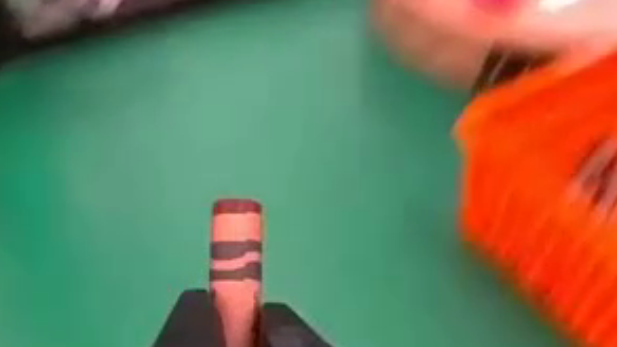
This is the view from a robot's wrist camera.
The camera is separated from the brownish-orange crayon at (233, 267) by 10.2 cm.
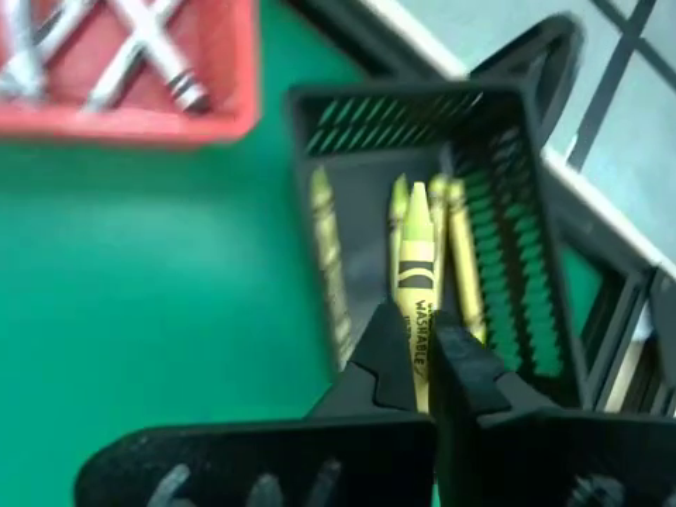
The camera is separated from the spot at pixel (338, 372) by 19.7 cm.
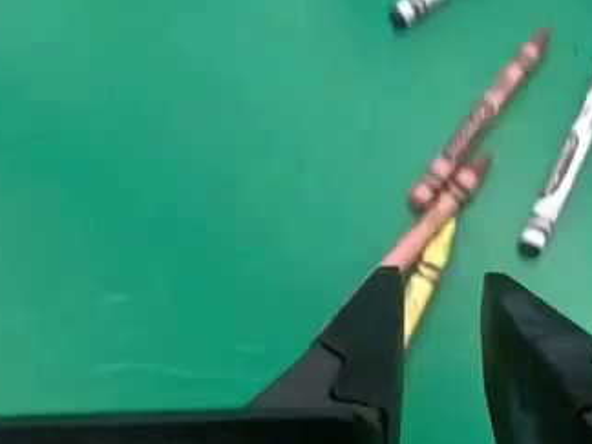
The camera is separated from the yellow crayon at (421, 278) by 20.3 cm.
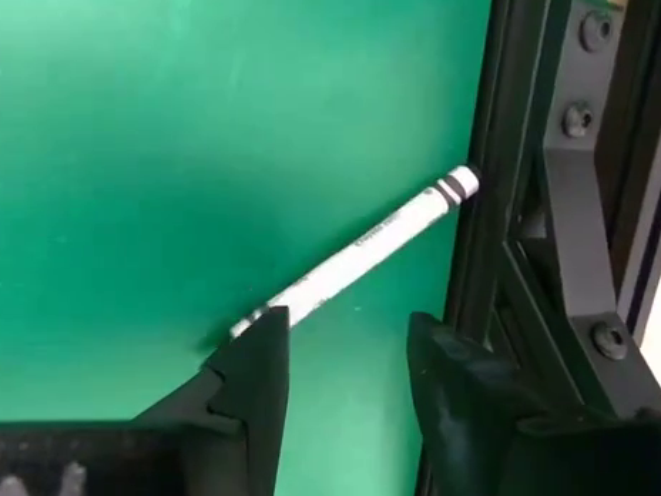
The camera is separated from the spot at pixel (120, 211) by 9.4 cm.
